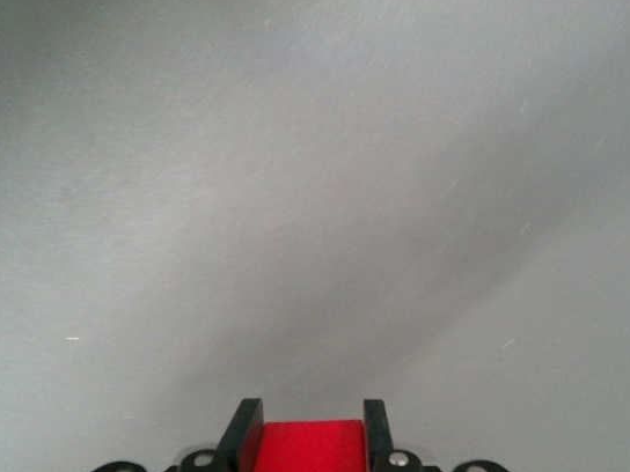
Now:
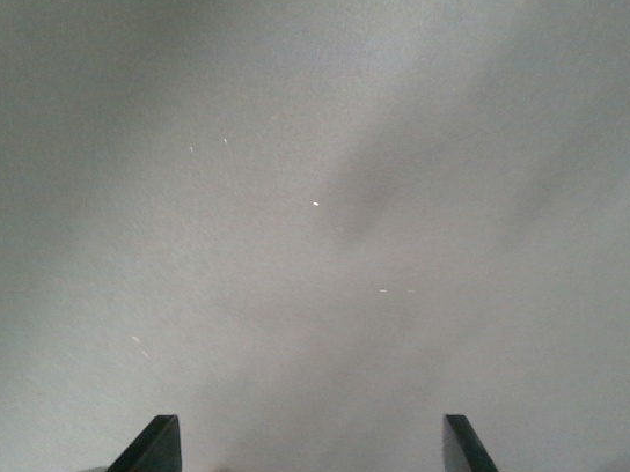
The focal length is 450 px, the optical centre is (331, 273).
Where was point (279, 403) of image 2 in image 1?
out of view
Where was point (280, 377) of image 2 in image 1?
[22, 468]
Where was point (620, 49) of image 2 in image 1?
[355, 293]
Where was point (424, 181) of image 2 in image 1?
[165, 352]
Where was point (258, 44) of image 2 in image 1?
[22, 206]
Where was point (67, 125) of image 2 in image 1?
out of view
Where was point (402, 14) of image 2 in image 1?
[159, 216]
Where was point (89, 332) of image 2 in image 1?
out of view
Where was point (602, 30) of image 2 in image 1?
[342, 275]
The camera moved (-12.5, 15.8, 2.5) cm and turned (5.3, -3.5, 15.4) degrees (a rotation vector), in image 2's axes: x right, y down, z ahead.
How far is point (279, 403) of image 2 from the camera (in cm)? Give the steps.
Match in image 1: out of view, so can't triangulate
Estimated depth ≈ 30.4 cm
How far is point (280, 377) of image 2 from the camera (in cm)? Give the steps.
Match in image 1: (22, 468)
Lens distortion: small
Corrected for the turn = (22, 468) rotated by (-5.3, 3.5, -15.4) degrees = (114, 585)
Shift in y = 585 - 377 = 208 px
Pixels from centre = 585 - 273 = 312 px
Depth = (focal length · move down - pixels from centre · move ahead) / shift = (450 · 15.8 - 312 · 2.5) / 208 = (7110 - 780) / 208 = 6330 / 208 = 30.4 cm
